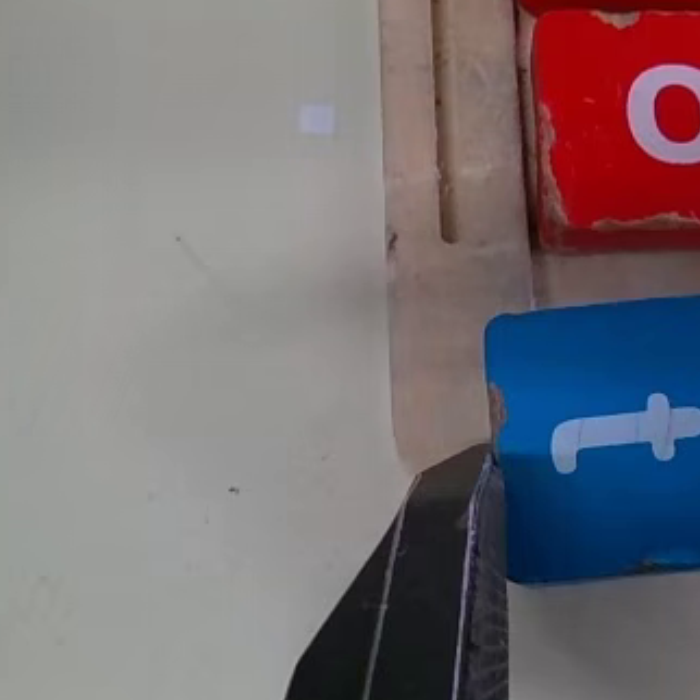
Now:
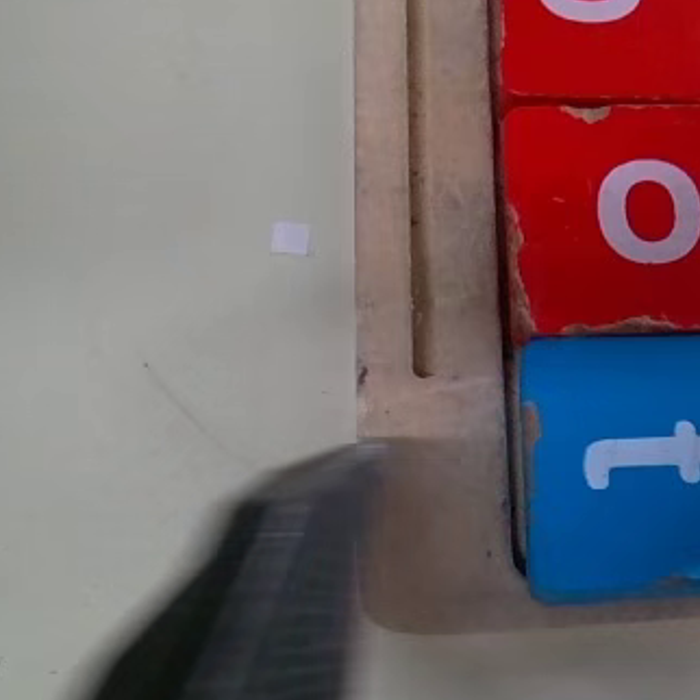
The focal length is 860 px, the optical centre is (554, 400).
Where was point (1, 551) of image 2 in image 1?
[39, 416]
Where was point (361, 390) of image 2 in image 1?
[391, 255]
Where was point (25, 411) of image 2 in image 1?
[59, 284]
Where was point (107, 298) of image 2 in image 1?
[138, 176]
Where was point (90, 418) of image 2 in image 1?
[124, 290]
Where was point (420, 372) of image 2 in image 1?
[448, 239]
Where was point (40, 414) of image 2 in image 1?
[74, 286]
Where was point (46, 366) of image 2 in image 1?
[80, 240]
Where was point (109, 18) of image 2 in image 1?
out of view
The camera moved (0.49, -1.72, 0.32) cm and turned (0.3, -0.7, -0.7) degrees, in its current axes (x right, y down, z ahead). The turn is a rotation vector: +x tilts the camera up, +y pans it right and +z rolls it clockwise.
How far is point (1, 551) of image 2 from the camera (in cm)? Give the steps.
Same point in image 1: (39, 416)
Lens distortion: too large to triangulate
Depth ≈ 10.7 cm
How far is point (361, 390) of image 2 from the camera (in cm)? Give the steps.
Same point in image 1: (391, 255)
Lens distortion: small
Without the rotation = (391, 255) rotated by (-0.3, 0.7, 0.7) degrees = (404, 258)
Shift in y = 258 - 390 = -132 px
Pixels from centre = 258 - 400 = -142 px
Depth = (focal length × move down - pixels from centre × move ahead) / shift = (860 × (-1.72) - (-142) × 0.32) / (-132) = (-1479.2 - (-45.44)) / (-132) = -1433.76 / (-132) = 10.9 cm
